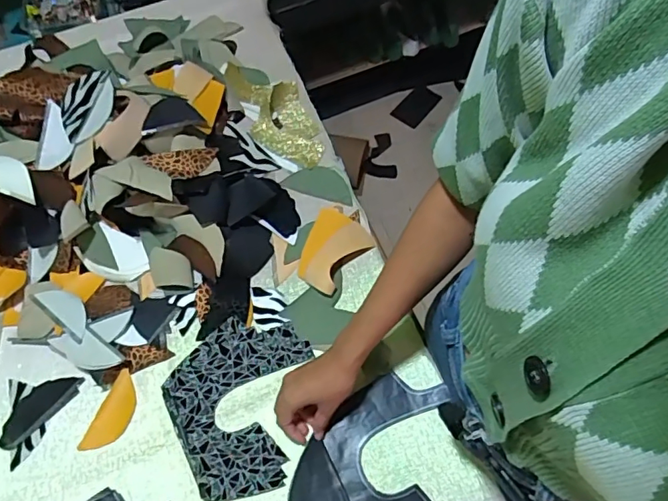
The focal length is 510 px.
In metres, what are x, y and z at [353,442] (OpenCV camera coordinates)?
(0.023, 0.233, 0.615)

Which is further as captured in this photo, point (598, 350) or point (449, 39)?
point (449, 39)

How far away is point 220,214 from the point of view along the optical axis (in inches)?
27.52

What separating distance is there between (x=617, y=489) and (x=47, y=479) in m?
0.627

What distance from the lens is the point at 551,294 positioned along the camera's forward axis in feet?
0.885

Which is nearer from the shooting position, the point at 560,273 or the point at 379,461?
the point at 560,273

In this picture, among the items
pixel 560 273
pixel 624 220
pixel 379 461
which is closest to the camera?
pixel 624 220

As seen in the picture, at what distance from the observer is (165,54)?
2.687 feet

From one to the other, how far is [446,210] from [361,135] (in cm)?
123.1

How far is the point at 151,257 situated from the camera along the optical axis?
687mm

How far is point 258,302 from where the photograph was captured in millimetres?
697

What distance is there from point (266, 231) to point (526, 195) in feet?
1.669

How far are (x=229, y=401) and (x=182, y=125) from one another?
1.292 ft

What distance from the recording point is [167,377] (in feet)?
2.162

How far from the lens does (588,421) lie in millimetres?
256

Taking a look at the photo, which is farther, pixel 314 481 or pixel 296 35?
pixel 296 35

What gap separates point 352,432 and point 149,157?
0.466 meters

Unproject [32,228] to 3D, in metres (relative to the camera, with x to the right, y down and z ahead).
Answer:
(-0.425, -0.032, 0.714)

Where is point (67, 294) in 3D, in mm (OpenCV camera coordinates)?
(-368, 61, 701)

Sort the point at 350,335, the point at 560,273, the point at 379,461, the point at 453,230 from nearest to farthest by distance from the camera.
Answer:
the point at 560,273 < the point at 453,230 < the point at 350,335 < the point at 379,461

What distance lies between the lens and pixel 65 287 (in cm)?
70.7

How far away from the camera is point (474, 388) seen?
39.5 cm

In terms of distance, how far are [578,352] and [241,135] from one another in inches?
25.98
